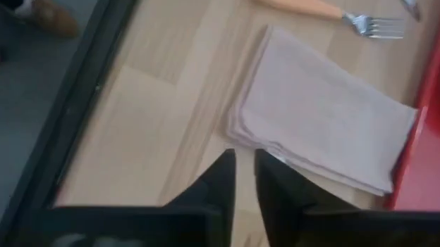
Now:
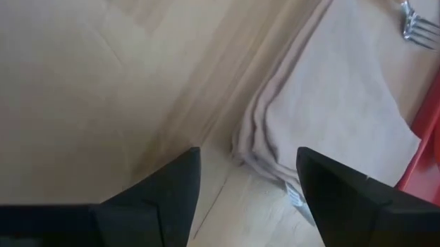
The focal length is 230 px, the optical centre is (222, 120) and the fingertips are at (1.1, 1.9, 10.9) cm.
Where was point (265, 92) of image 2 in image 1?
[238, 100]
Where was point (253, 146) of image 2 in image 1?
[234, 129]
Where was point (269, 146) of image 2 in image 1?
[243, 128]
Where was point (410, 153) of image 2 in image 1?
[407, 123]
